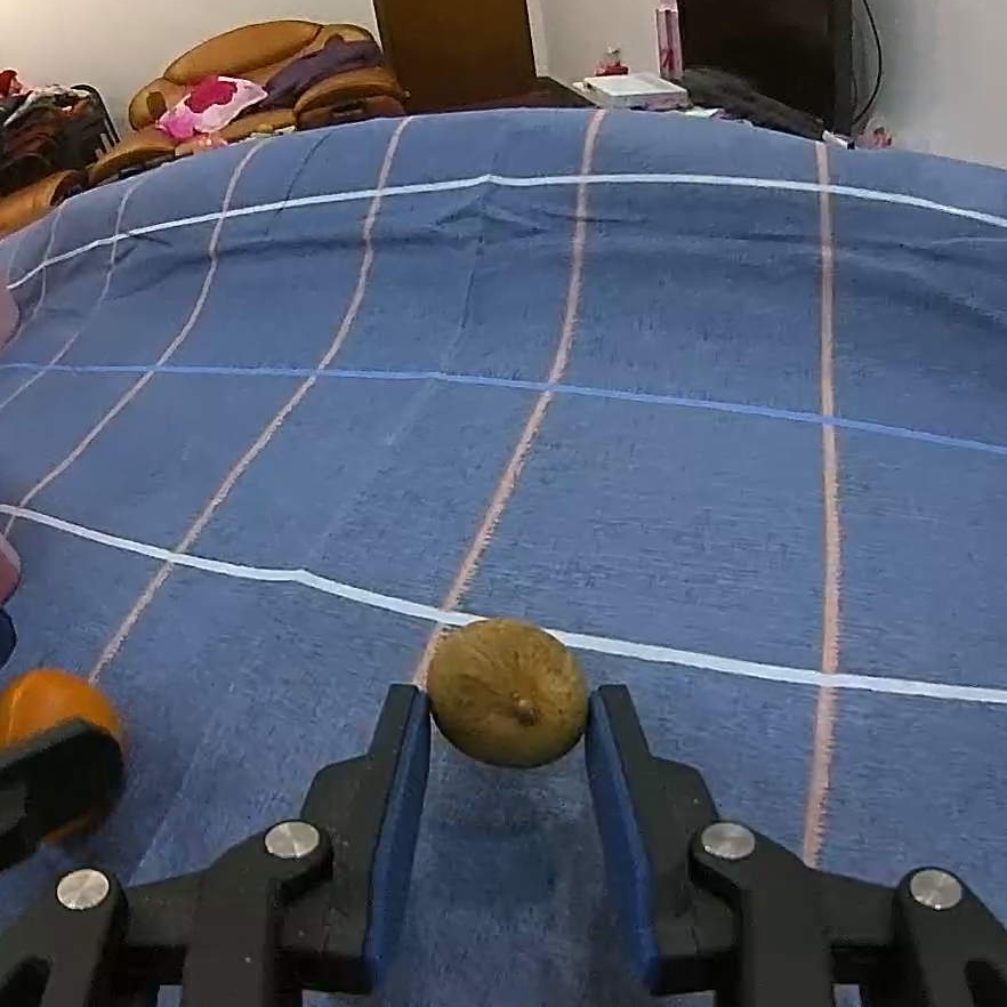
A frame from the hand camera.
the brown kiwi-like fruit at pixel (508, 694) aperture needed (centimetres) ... 2.7
